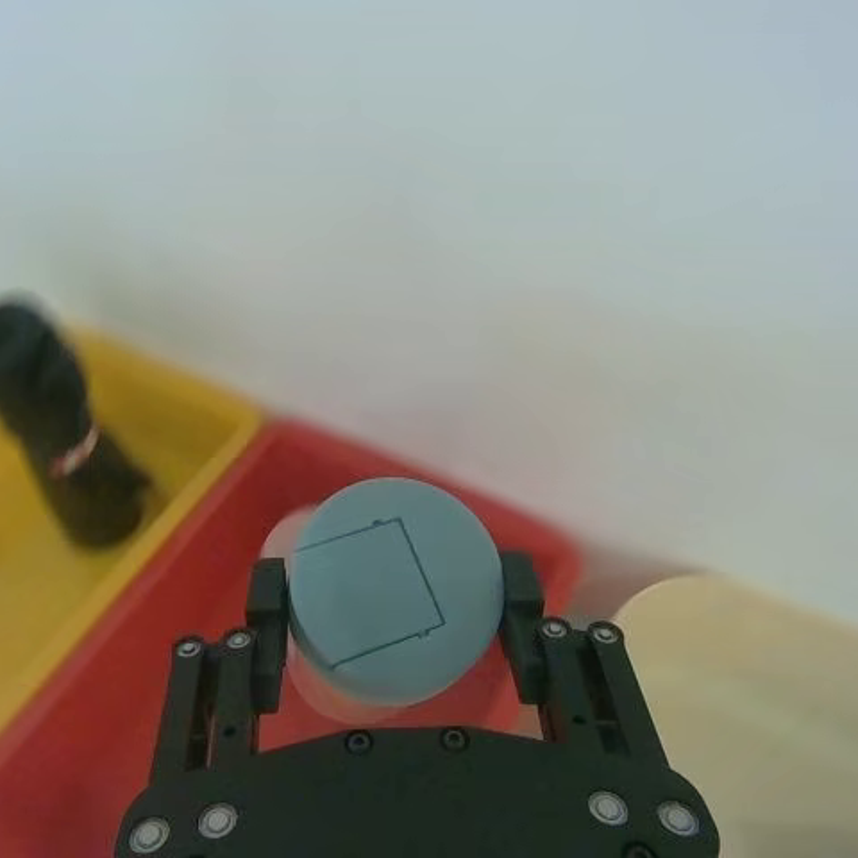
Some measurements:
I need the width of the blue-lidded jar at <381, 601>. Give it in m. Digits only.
0.050

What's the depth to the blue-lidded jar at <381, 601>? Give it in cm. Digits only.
16.1

